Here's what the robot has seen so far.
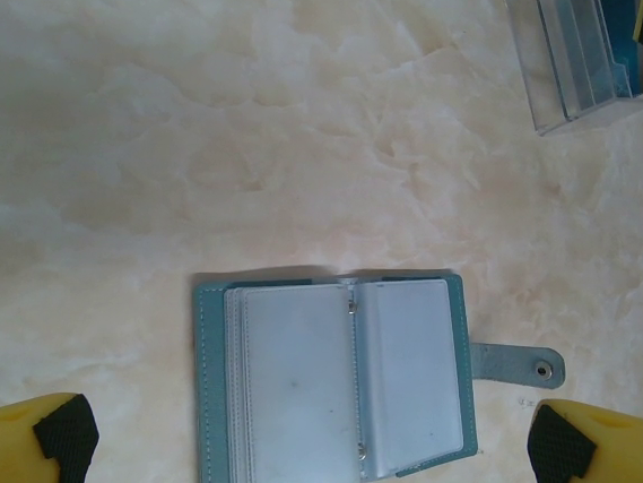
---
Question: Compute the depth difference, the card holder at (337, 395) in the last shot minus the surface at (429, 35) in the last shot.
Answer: About -8 centimeters

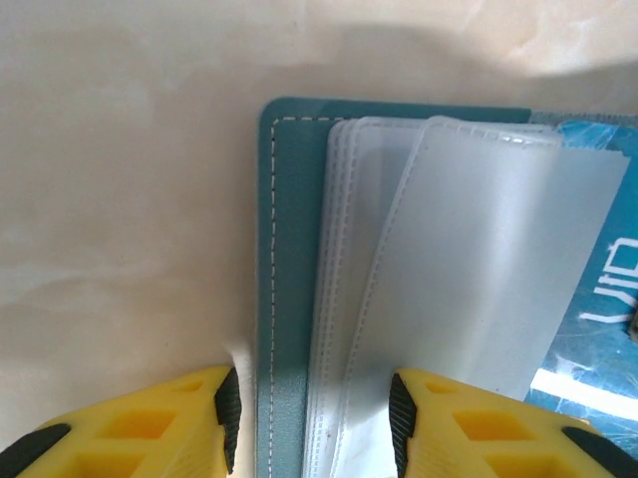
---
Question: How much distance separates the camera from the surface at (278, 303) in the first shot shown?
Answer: About 20 centimeters

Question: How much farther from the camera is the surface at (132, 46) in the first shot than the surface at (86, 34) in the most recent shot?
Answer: 14 centimeters

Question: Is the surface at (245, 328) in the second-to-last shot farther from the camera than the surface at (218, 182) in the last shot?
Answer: Yes

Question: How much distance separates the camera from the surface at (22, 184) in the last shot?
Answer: About 7 centimeters

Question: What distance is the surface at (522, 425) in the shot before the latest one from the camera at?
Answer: About 28 centimeters

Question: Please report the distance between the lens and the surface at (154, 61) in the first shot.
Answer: About 20 centimeters

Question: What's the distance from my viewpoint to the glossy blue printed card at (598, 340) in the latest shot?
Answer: About 11 centimeters

